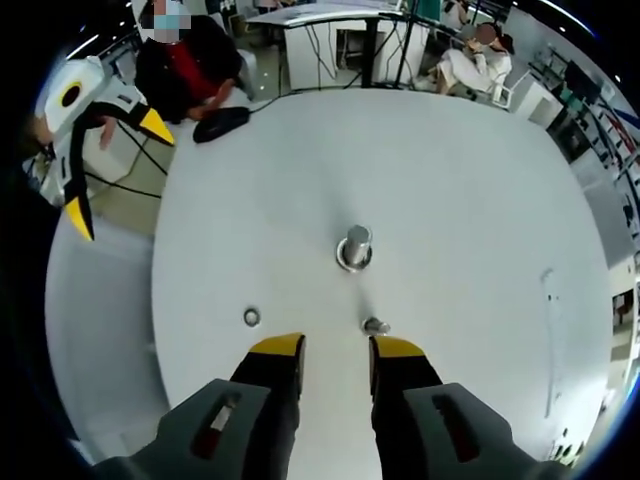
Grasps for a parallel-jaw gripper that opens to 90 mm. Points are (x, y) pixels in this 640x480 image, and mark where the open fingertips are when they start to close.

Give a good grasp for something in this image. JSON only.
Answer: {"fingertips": [[333, 243], [377, 255]]}

